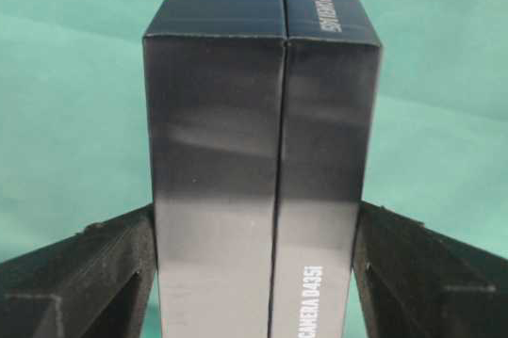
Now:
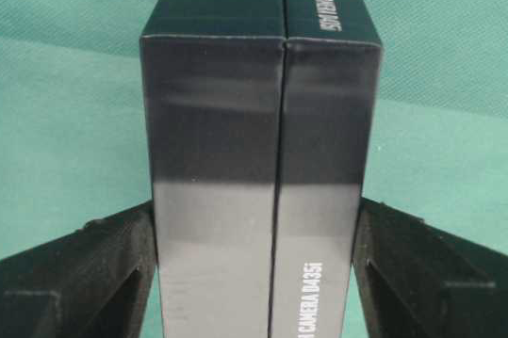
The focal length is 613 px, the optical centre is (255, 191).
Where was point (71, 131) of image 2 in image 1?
[138, 96]
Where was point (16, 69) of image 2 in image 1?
[109, 56]
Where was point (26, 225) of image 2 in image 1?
[101, 157]
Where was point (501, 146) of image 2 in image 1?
[395, 115]
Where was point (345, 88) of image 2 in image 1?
moved
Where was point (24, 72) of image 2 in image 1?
[113, 58]
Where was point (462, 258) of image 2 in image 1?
on the gripper
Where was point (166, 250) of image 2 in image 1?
moved
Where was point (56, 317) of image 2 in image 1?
on the gripper
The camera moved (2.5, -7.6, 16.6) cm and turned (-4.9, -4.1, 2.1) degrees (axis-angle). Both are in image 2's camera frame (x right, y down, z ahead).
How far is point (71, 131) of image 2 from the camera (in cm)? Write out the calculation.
In image 1: (138, 96)
Lens distortion: small
Corrected for the turn = (138, 96) rotated by (4.9, 4.1, -2.1) degrees = (177, 46)
Disparity in x = 177 - 71 = 106 px
Pixels from centre = 177 - 255 = -78 px
Depth = (focal length * move right - pixels from centre * move ahead) / disparity = (613 * 2.5 - (-78) * 16.6) / 106 = (1532.5 - (-1294.8)) / 106 = 2827.3 / 106 = 26.7 cm
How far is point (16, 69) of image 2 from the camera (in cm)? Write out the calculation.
In image 1: (109, 56)
Lens distortion: small
Corrected for the turn = (109, 56) rotated by (4.9, 4.1, -2.1) degrees = (146, 7)
Disparity in x = 146 - 16 = 130 px
Pixels from centre = 146 - 255 = -109 px
Depth = (focal length * move right - pixels from centre * move ahead) / disparity = (613 * 2.5 - (-109) * 16.6) / 130 = (1532.5 - (-1809.4)) / 130 = 3341.9 / 130 = 25.7 cm
